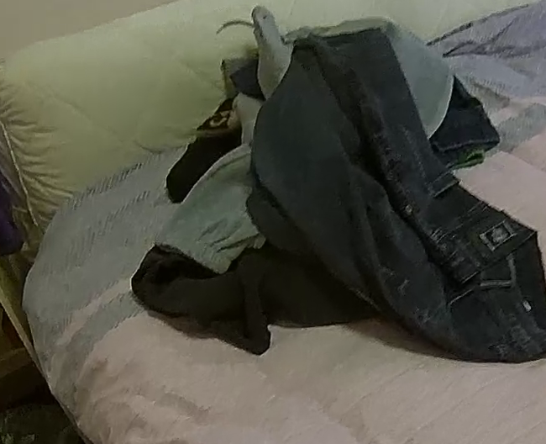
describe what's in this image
A messy pile of dark and grey-blue clothes, including what looks like dark denim, lies on a bed with pink and grey-blue bedding and a pale green cushion along the back.
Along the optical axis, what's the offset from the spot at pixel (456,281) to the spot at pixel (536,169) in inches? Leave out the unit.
9.1
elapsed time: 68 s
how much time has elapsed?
68 s
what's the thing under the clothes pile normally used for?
sleeping or lying on
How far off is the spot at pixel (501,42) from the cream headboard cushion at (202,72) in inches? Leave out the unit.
26.6
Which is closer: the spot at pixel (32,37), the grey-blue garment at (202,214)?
grey-blue garment at (202,214)
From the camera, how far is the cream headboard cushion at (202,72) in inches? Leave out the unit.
45.6
